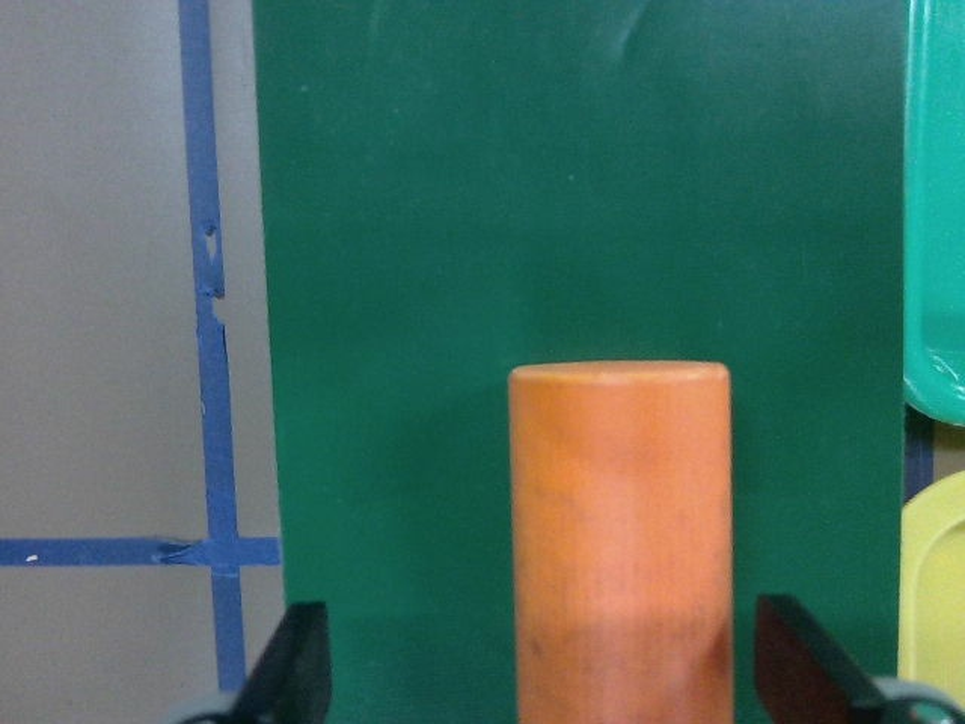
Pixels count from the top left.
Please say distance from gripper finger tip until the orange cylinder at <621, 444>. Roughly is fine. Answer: The fingertips are 5 centimeters from the orange cylinder at <621, 444>.
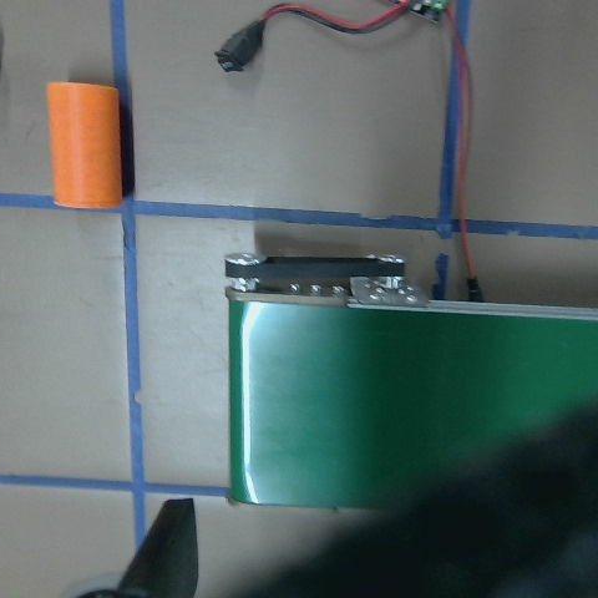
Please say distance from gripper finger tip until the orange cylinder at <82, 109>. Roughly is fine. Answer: The fingertips are 34 centimeters from the orange cylinder at <82, 109>.
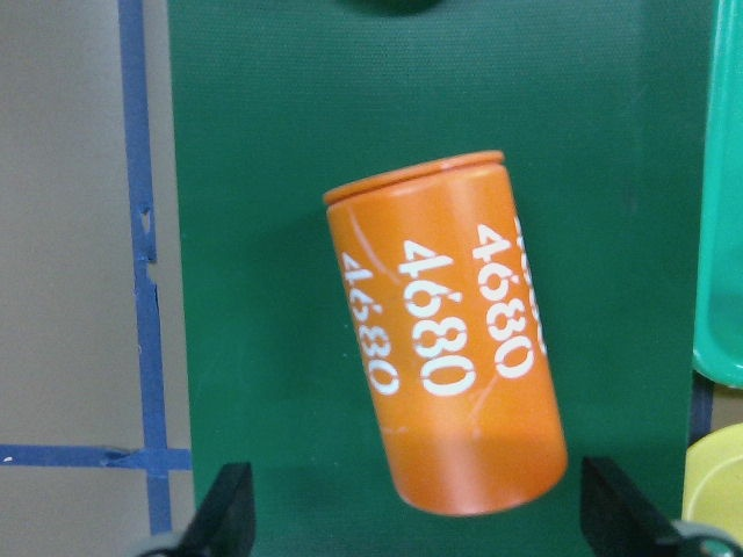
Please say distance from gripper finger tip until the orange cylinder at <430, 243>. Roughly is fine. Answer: The fingertips are 8 centimeters from the orange cylinder at <430, 243>.
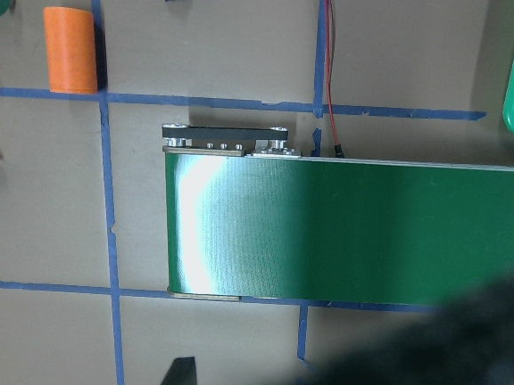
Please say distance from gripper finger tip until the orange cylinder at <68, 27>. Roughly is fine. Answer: The fingertips are 42 centimeters from the orange cylinder at <68, 27>.
